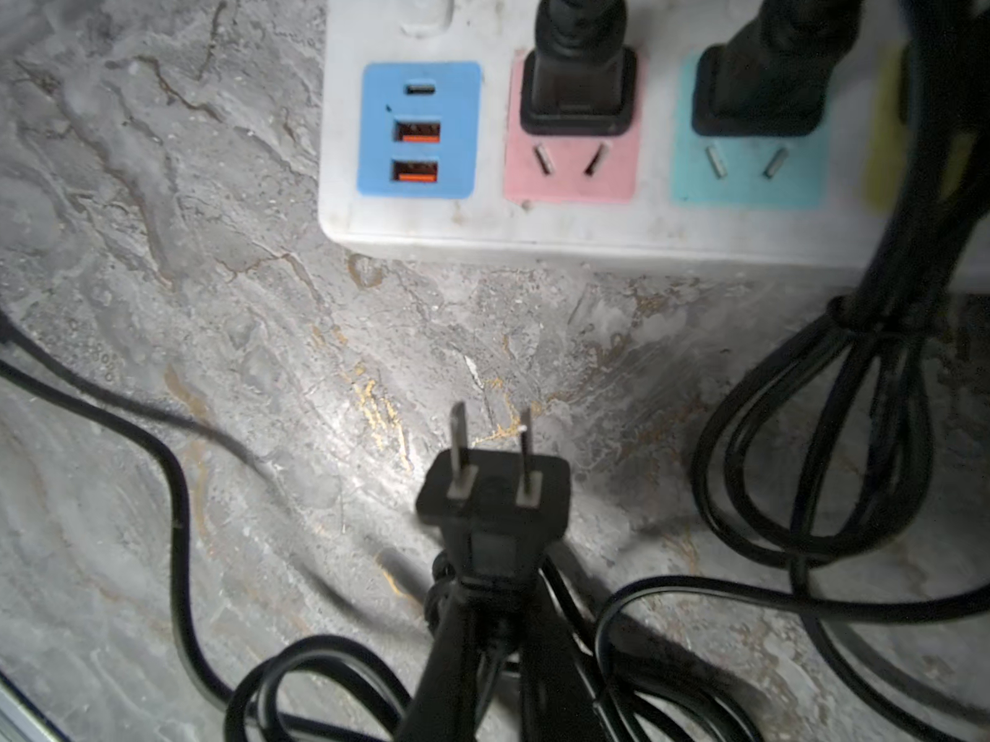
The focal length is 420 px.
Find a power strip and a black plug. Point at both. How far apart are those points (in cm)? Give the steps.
Power strip: at (659, 199), depth ~ 10.4 cm
Black plug: at (763, 78), depth ~ 8.4 cm
Difference across the image ~ 2.0 cm
Depth difference = 10.4 - 8.4 = 2.0 cm
Straight-line distance = sqrt(difference across the image**2 + depth difference**2) = sqrt(2.0**2 + 2.0**2) = 2.8 cm
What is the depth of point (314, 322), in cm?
15.6
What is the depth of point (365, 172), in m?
0.117
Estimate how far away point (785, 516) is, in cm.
13.0
